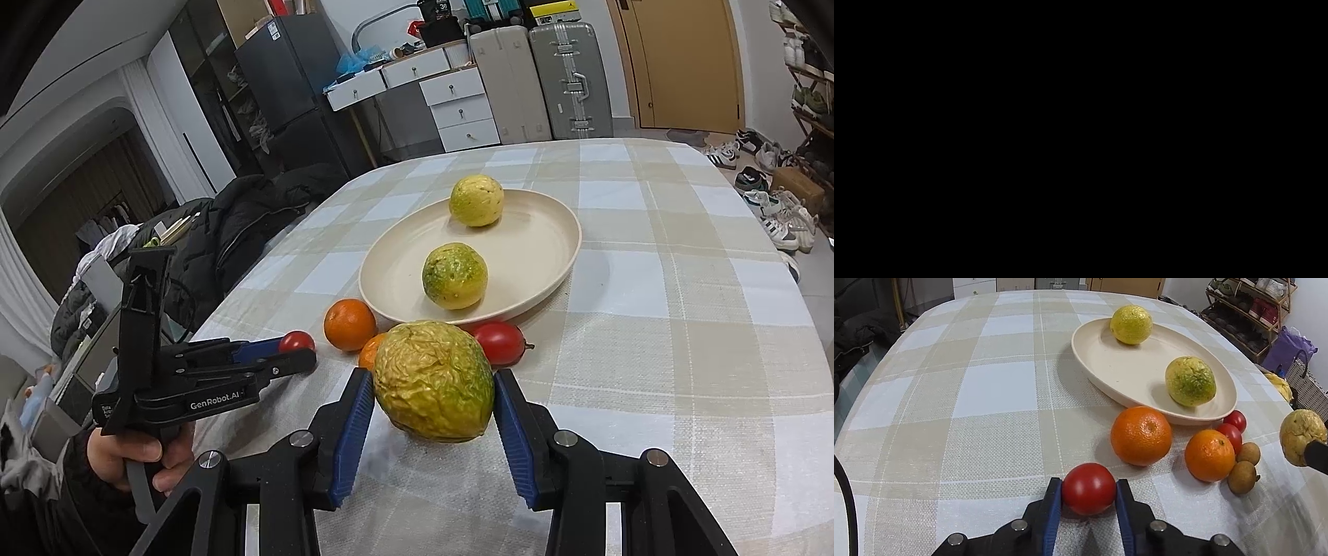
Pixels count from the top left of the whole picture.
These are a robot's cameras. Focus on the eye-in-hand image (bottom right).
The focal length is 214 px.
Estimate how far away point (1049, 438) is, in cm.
17.4
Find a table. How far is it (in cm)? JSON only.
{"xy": [972, 406], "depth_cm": 18.4}
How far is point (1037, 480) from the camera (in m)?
0.148
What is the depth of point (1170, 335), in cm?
30.8
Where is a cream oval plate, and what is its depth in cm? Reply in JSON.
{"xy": [1094, 357], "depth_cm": 25.1}
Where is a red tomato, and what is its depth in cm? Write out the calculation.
Pixel: (1089, 488)
Endpoints: (1061, 489), (1116, 489)
Apparent size = 1116 - 1061 = 55 px
Physical size: about 2.8 cm
Distance = focal length * physical size / apparent size = 214 * 2.8 / 55 = 10.9 cm
